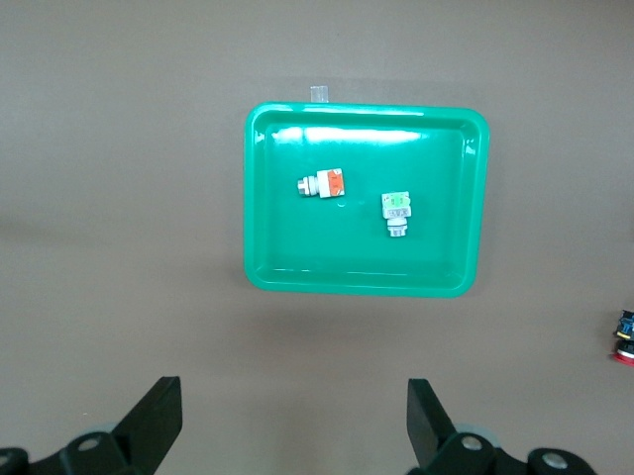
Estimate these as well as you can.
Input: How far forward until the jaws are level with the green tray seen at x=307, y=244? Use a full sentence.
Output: The axial distance from the jaws to the green tray seen at x=307, y=244 is 0.420 metres.
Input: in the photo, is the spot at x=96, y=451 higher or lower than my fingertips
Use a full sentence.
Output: The spot at x=96, y=451 is lower in the photo.
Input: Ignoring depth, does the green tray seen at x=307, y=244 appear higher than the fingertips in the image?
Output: Yes.
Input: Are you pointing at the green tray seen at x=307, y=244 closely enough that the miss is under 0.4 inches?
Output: no
